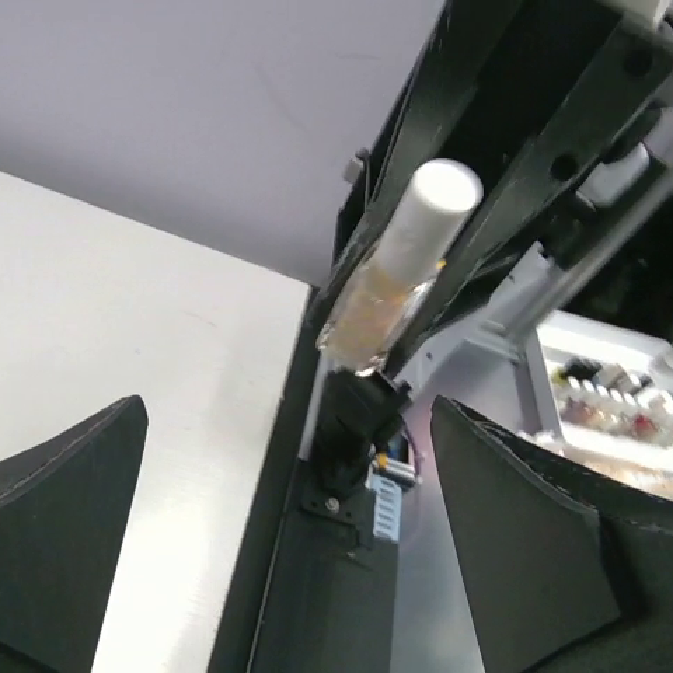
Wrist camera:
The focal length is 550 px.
Report the longest visible dimension of the bottle at <401, 274>. (Unit: cm) about 6.8 centimeters
Could a parallel gripper set to 4.4 centimeters close around the bottle at <401, 274>? yes
